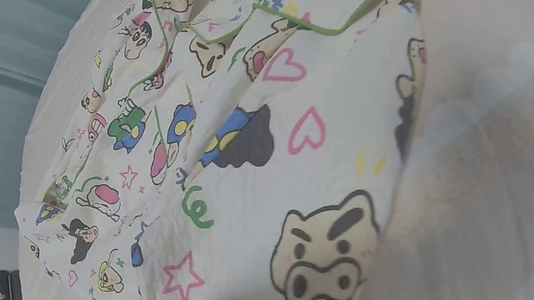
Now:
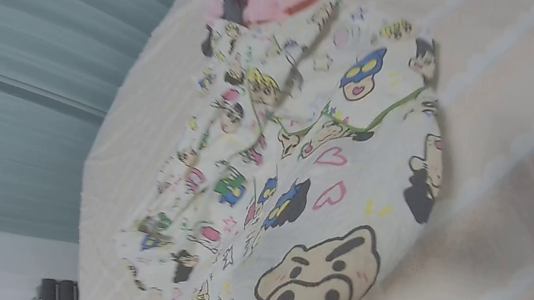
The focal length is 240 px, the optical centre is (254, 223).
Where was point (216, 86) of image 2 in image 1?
[131, 15]
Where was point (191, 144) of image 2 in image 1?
[94, 85]
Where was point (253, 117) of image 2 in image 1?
[160, 33]
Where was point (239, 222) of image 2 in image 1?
[142, 173]
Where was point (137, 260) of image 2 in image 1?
[37, 238]
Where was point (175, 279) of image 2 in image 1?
[73, 259]
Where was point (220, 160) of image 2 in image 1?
[123, 97]
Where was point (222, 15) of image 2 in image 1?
out of view
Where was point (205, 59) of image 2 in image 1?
out of view
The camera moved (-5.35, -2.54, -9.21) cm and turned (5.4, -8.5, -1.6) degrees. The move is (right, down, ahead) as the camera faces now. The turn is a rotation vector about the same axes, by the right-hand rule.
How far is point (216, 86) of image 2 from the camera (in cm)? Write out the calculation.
Same point in image 1: (131, 15)
Lens distortion: too large to triangulate
Depth: about 38.3 cm
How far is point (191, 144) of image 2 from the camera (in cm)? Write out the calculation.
Same point in image 1: (94, 85)
Lens distortion: too large to triangulate
Depth: about 37.2 cm
